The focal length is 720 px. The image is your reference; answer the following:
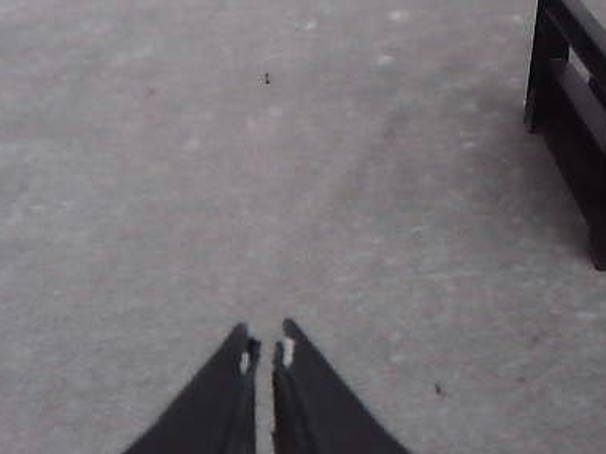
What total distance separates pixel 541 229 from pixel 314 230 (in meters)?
0.098

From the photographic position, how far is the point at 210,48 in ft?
1.655

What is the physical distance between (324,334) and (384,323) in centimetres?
2.4

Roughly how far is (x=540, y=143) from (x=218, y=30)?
0.862 ft

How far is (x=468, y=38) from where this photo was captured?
478 mm

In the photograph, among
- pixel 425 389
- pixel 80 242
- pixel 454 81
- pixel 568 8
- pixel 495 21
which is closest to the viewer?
pixel 425 389

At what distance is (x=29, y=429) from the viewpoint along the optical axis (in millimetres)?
256

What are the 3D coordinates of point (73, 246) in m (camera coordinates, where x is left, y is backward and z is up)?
(0.108, -0.335, -0.009)

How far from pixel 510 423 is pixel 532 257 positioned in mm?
85

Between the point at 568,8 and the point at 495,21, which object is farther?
the point at 495,21

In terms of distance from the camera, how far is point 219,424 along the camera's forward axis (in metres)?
0.090

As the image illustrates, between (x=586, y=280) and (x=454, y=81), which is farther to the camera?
(x=454, y=81)

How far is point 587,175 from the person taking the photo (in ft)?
1.021

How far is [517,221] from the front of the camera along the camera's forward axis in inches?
12.80

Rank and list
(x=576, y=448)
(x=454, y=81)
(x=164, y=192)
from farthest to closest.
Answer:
(x=454, y=81) → (x=164, y=192) → (x=576, y=448)

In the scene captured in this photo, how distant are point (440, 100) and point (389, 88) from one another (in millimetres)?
34

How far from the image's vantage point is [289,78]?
1.492 feet

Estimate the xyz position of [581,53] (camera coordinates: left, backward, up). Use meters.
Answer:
(-0.115, -0.301, 0.072)

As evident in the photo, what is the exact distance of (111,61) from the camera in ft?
1.645

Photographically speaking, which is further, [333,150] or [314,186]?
[333,150]

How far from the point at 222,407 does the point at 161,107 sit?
367mm

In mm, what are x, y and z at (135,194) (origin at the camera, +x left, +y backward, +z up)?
(86, -365, 17)

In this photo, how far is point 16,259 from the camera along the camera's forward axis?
1.087 ft
